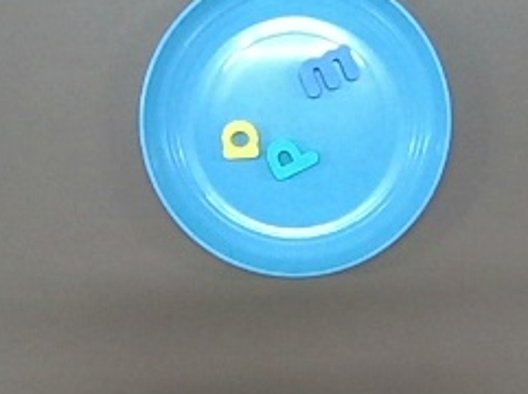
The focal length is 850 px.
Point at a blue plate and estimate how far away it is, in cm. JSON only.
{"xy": [294, 97], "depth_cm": 55.3}
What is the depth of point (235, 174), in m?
0.560
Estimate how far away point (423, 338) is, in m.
0.580
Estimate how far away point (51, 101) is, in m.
0.560
